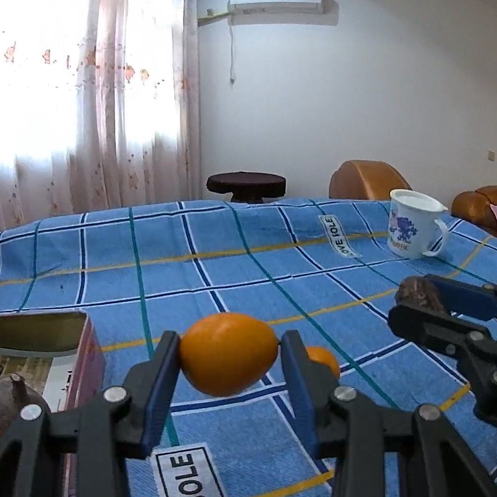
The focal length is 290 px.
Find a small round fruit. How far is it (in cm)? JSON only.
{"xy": [227, 350], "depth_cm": 10.1}
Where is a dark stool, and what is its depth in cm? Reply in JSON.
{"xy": [248, 187], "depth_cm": 202.1}
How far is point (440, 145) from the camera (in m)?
1.96
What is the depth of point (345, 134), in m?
2.17
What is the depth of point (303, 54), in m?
1.94
